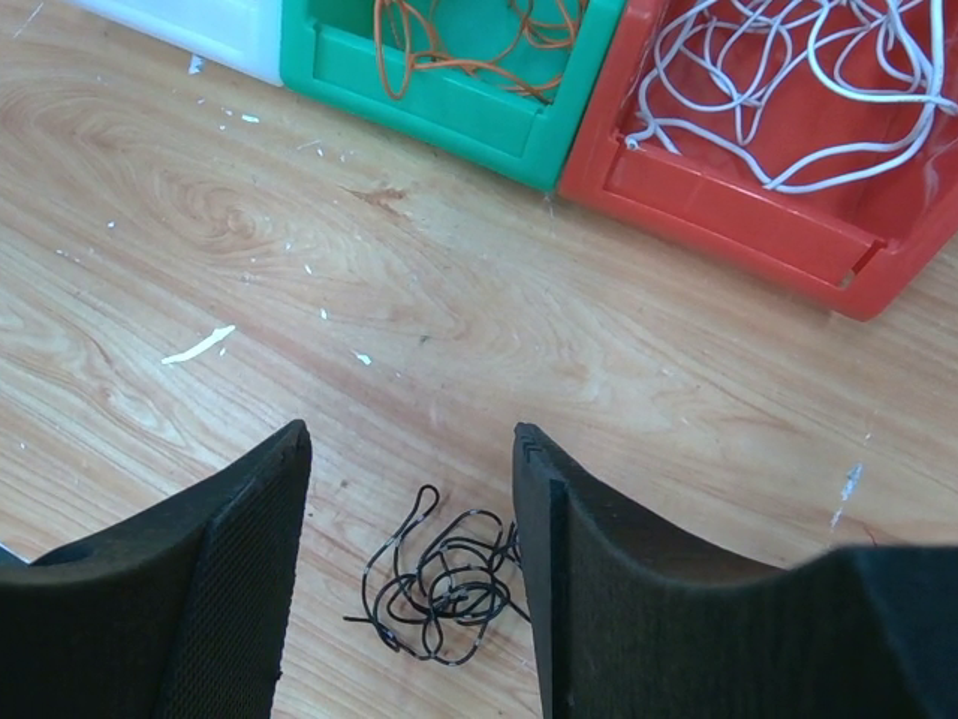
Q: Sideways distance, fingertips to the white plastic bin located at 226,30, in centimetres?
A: left by 8.0 cm
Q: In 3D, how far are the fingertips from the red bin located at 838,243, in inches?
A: ~6.5 in
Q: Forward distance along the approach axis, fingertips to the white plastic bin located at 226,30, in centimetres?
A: ~18.4 cm
